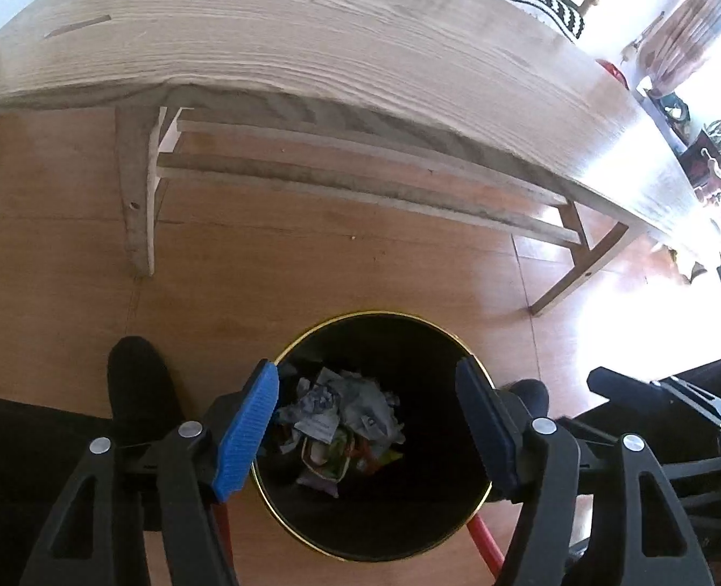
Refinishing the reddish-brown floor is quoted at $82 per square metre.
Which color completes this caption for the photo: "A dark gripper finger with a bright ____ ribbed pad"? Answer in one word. Blue
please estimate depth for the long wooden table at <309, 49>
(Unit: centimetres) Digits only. 14.3
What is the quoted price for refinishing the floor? $82 per square metre
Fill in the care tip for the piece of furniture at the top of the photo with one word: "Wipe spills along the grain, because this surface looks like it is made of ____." Wood
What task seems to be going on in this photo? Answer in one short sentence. Someone seems to be grasping or moving a black trash bin with two grippers.
